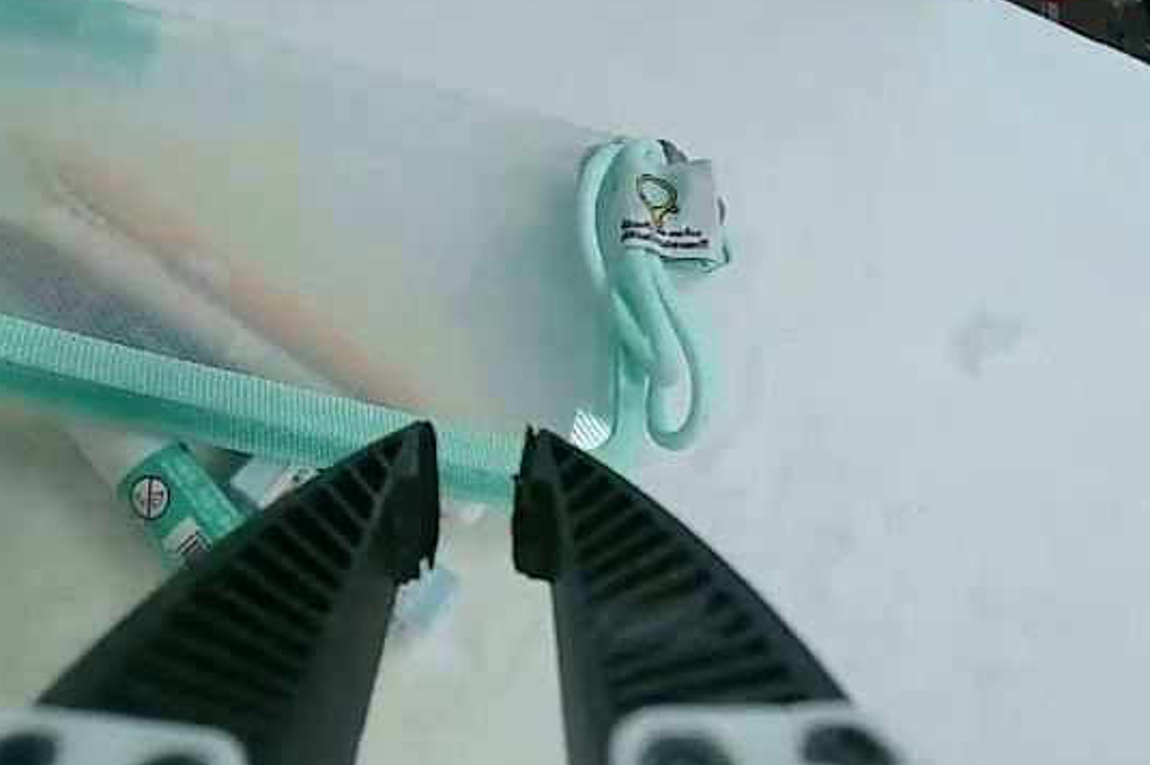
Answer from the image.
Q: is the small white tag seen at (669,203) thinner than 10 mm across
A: no
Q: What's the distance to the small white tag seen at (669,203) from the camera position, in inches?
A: Looks like 10.7 in.
